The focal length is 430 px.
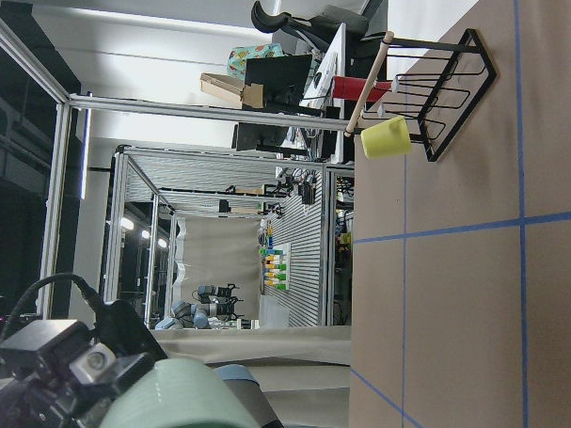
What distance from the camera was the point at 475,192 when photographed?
0.745 meters

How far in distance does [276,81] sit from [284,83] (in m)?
0.045

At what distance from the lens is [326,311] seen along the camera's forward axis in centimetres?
206.8

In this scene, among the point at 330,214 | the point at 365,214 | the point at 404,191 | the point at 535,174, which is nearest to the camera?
the point at 535,174

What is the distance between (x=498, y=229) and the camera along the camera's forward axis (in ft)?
2.229

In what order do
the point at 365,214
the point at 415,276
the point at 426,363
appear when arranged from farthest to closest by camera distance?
the point at 365,214 > the point at 415,276 > the point at 426,363

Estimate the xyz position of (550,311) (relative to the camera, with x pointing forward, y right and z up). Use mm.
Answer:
(564, 344, -127)

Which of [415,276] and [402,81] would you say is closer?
[415,276]

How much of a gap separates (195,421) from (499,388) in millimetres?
599

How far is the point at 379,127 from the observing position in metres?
0.830

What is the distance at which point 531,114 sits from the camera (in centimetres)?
61.7

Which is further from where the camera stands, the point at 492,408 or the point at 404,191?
the point at 404,191

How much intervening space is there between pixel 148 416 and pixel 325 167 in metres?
1.946

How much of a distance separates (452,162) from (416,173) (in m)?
0.152

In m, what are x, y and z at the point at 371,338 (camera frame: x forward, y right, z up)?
(1.211, 0.238, -0.346)

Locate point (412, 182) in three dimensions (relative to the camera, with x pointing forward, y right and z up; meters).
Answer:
(0.997, 0.291, 0.073)

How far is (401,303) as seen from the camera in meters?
1.024

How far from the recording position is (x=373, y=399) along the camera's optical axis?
1170mm

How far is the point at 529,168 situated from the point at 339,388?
1.456m

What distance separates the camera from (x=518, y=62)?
0.650 metres

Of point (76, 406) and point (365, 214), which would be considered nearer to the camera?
point (76, 406)

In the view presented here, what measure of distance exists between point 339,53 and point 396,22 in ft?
2.624

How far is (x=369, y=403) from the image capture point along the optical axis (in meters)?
1.201
